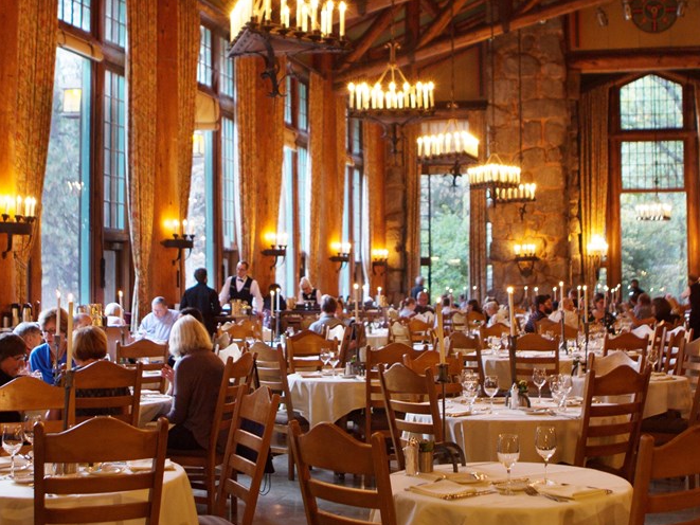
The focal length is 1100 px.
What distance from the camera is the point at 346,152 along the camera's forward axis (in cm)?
2319

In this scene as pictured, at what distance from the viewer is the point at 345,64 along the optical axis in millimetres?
22187

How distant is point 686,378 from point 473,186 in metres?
9.80

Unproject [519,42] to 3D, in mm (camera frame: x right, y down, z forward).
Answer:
(3545, -4599, 22844)

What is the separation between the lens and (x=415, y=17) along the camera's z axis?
20.8m

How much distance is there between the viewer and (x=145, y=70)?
45.6 feet

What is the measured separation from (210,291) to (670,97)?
1541 centimetres

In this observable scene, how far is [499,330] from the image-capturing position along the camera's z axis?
10075mm

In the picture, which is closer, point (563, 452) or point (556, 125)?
point (563, 452)

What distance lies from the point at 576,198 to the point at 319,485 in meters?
21.3

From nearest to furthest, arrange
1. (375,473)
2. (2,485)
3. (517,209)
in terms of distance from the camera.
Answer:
(375,473) → (2,485) → (517,209)

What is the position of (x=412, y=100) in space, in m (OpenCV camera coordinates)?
(0.66, -1.73, 11.63)

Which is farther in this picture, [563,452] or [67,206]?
[67,206]

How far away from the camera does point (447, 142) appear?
16.7 meters

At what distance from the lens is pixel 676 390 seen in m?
7.75

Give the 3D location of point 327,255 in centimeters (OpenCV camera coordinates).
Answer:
(-42, -14, 2114)

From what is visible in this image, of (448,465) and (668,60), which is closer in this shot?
(448,465)

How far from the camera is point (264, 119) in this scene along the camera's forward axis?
18215 millimetres

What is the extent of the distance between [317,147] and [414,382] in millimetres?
15281

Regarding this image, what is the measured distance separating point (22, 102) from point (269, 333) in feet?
12.8

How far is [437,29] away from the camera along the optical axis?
21.0 metres

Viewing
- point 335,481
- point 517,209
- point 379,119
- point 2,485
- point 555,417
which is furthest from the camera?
point 517,209

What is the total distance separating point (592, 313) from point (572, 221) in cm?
534
